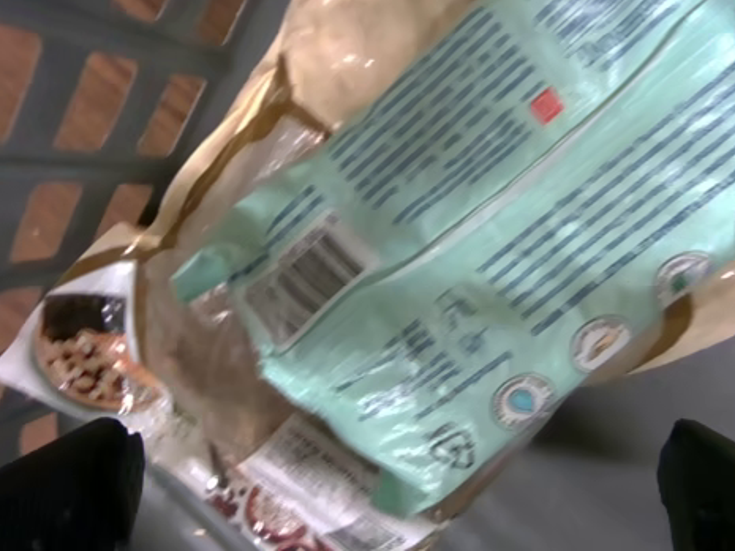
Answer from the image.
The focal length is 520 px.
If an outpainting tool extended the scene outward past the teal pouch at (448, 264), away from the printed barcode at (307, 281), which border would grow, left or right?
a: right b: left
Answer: a
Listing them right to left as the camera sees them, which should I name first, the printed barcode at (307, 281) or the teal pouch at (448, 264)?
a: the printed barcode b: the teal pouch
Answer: b
